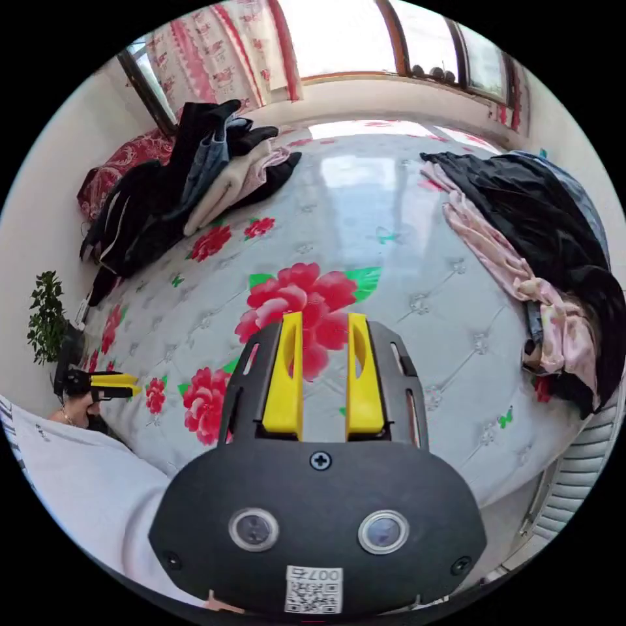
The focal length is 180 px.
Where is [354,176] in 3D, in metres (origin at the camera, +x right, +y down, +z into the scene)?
(0.119, -0.422, 0.437)

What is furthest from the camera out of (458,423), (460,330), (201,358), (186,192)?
(186,192)

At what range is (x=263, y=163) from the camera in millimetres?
382

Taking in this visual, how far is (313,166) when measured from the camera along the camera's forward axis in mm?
518

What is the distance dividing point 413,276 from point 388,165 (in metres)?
0.464

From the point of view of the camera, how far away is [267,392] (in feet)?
0.230

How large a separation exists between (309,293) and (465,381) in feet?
0.911

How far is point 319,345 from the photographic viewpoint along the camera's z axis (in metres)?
0.262

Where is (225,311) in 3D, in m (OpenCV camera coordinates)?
(-0.170, -0.015, 0.327)

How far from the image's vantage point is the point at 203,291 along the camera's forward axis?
369 millimetres

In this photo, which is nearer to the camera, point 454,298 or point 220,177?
point 454,298

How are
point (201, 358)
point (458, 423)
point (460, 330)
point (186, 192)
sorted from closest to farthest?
point (458, 423), point (460, 330), point (201, 358), point (186, 192)

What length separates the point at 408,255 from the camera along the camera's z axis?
292 mm

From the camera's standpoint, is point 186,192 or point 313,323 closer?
point 313,323

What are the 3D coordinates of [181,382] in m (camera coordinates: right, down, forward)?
(-0.256, 0.122, 0.285)

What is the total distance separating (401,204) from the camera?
35.1 cm

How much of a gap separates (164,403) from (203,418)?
120mm

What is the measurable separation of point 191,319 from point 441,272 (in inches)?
19.57

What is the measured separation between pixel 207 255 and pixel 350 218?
0.377 metres

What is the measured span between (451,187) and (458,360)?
0.464 meters

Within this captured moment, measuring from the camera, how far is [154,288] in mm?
440

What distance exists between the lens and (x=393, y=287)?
0.272 m

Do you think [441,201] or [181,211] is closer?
[441,201]
